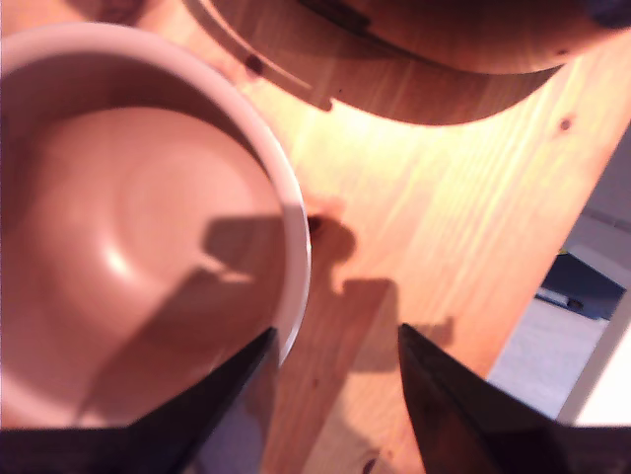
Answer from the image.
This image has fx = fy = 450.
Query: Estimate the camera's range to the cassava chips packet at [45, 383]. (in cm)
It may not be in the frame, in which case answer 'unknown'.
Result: unknown
Query: Distance of the surface at [603, 126] from the lens in cm?
Result: The surface at [603, 126] sits about 26.5 cm away.
